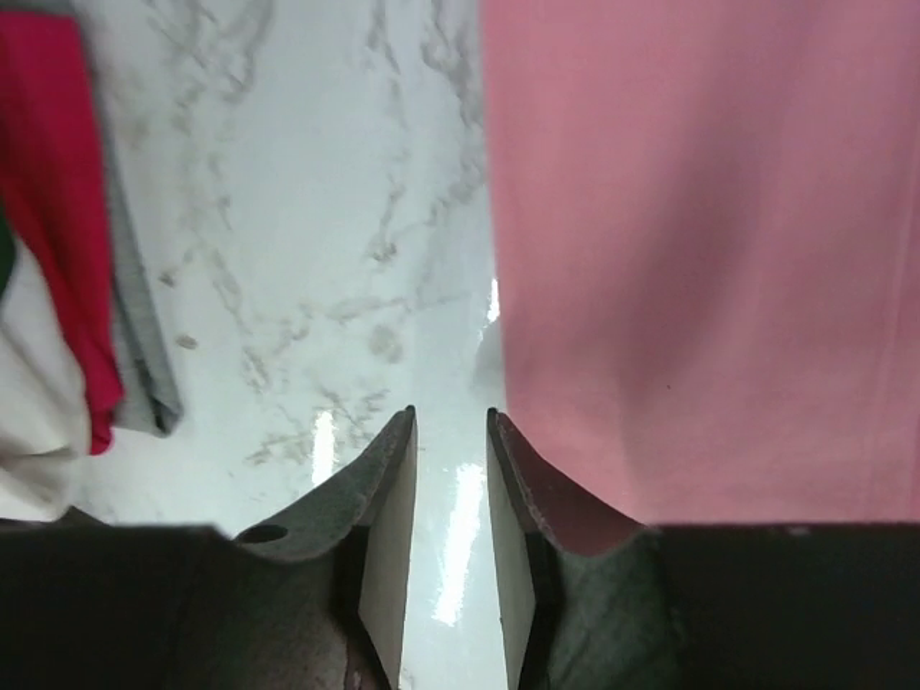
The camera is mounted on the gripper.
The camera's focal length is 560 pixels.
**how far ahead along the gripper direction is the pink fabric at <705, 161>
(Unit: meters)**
0.030 m

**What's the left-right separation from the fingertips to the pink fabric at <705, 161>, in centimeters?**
Right: 5.7 cm

